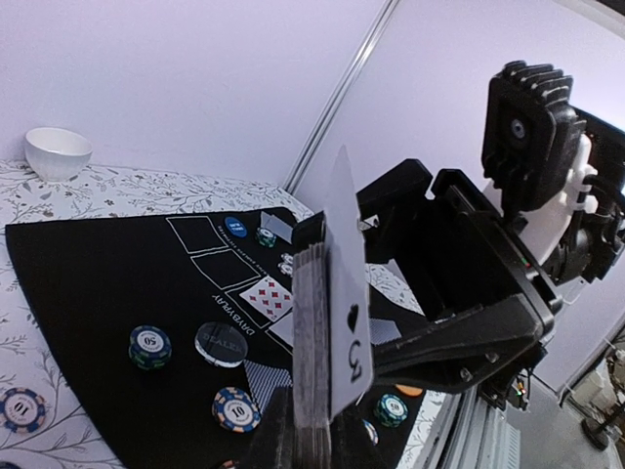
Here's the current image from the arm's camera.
- What would it take, sideways and vertically, for the arm to point at the flowery table cover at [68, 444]?
A: right 18 cm and down 13 cm
B: right 18 cm and up 13 cm
C: left 18 cm and up 13 cm
D: left 18 cm and down 13 cm
- D
- Tell me how much farther the gripper must advance to line up with the flowery table cover. [centimetres] Round it.
- 2 cm
- What is the Euclidean distance from the gripper fingertips to the playing card at [271, 300]?
A: 39 cm
B: 23 cm
- A
